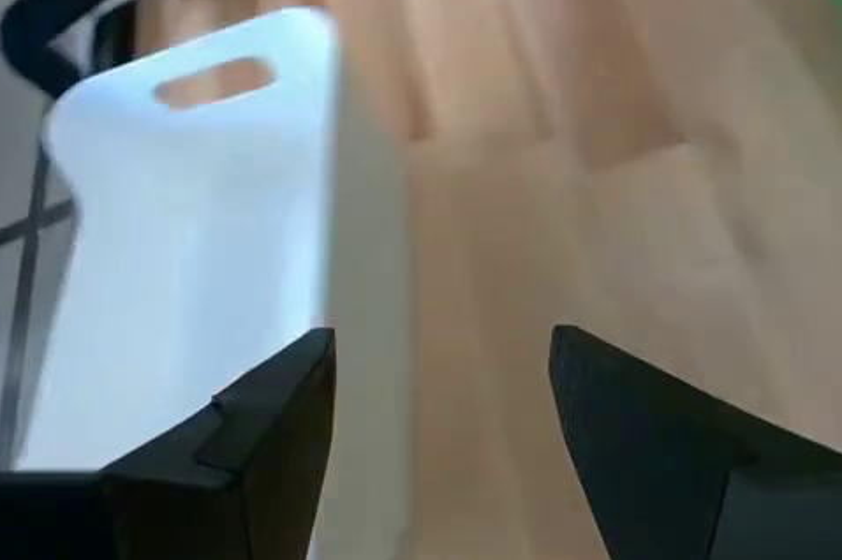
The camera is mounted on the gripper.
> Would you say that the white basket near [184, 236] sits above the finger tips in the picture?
Yes.
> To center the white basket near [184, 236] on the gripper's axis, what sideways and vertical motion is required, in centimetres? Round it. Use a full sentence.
Aligning the claw with the white basket near [184, 236] in the gripper's frame takes 12 cm left and 4 cm down.
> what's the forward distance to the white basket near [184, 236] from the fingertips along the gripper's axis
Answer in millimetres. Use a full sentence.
The forward distance from the fingertips along the gripper's pointing direction to the white basket near [184, 236] is 184 mm.
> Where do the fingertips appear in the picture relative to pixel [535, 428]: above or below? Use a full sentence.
In the picture, the fingertips are above pixel [535, 428].
